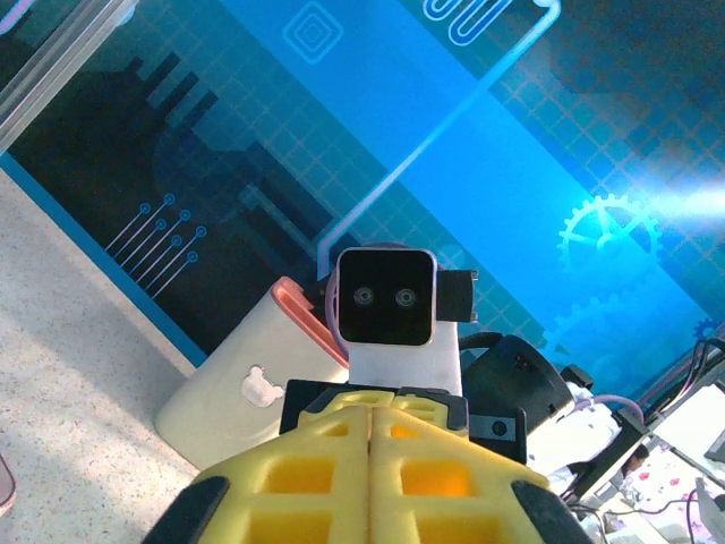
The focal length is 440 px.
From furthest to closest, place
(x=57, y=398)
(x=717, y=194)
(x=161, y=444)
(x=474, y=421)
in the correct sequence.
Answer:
(x=717, y=194) > (x=161, y=444) > (x=57, y=398) > (x=474, y=421)

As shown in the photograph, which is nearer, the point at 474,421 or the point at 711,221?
the point at 474,421

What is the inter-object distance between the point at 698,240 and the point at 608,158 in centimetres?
18.6

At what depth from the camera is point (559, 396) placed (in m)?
0.240

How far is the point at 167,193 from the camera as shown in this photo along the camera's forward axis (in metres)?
0.702

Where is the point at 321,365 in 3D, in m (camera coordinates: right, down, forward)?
(-0.043, 0.099, 0.463)

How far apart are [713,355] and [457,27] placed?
620 millimetres

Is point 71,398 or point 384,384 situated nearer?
point 384,384

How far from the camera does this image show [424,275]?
0.617 feet

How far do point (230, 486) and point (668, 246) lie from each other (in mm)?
778

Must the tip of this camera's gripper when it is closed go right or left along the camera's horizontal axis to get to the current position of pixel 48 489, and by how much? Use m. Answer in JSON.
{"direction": "left", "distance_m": 0.247}

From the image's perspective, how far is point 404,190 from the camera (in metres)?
0.681

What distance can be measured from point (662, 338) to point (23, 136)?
1069 mm

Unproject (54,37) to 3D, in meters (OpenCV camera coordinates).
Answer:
(-0.468, -0.355, 0.665)

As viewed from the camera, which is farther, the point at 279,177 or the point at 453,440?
the point at 279,177

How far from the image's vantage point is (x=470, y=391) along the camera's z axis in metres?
0.254

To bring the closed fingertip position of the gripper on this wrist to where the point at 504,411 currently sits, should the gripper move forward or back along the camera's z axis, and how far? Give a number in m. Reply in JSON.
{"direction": "forward", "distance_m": 0.143}

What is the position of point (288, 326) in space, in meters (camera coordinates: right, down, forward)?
(-0.077, 0.057, 0.456)

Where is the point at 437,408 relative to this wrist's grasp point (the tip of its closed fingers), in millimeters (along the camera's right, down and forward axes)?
(25, 14, 63)

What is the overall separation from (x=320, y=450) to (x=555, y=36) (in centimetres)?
74.9

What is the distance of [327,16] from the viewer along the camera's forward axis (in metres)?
0.667

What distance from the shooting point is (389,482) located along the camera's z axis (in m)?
0.063

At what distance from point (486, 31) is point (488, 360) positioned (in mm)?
580

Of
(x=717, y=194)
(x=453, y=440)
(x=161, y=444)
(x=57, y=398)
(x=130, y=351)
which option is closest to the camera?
(x=453, y=440)

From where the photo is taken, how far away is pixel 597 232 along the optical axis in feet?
2.200

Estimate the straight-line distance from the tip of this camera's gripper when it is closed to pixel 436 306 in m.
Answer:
0.103

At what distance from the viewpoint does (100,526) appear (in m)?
0.350
